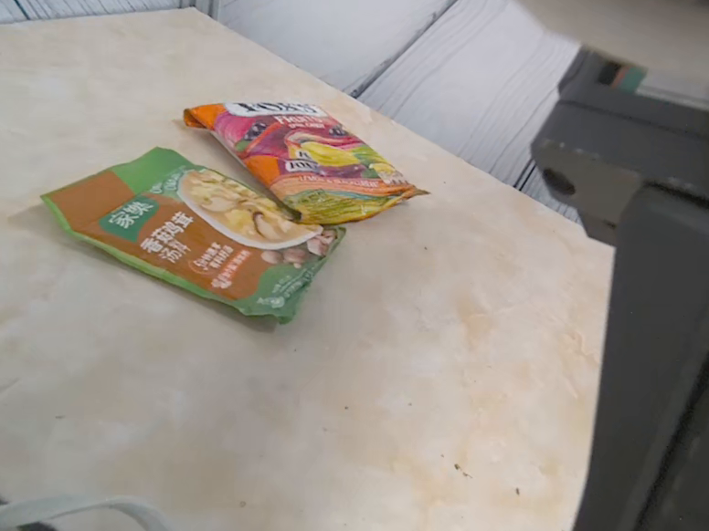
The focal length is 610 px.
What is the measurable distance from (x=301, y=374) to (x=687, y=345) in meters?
0.280

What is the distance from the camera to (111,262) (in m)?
0.378

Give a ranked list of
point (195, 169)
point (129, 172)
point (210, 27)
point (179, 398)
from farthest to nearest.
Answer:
point (210, 27) → point (195, 169) → point (129, 172) → point (179, 398)

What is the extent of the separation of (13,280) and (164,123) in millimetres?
207

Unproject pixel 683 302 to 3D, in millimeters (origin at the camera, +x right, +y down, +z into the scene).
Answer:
(47, 5, 81)

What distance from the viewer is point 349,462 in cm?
30.5

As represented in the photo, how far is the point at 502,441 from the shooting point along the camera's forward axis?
13.52 inches

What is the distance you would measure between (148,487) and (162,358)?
0.243 ft

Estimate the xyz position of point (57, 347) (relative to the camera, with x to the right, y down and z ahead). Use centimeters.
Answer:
(-13.7, 3.9, 32.0)

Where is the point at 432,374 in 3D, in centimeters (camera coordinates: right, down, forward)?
(5.0, 6.5, 37.3)

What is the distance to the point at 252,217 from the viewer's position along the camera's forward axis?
42.6 centimetres

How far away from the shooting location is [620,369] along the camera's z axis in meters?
0.086

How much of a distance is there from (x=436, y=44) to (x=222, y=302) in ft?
1.466

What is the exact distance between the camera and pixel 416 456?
31.8 centimetres

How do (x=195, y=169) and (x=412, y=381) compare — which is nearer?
(x=412, y=381)

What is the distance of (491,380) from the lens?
384mm

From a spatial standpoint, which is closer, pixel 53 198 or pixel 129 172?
pixel 53 198

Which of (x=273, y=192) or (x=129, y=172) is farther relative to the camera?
(x=273, y=192)

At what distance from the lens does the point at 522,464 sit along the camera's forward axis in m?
0.332

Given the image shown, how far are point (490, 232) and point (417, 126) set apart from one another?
0.761 ft

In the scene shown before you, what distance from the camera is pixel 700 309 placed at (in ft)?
0.258

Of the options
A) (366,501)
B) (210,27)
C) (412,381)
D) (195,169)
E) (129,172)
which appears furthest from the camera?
(210,27)

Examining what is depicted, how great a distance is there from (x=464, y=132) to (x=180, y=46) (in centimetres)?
30.1
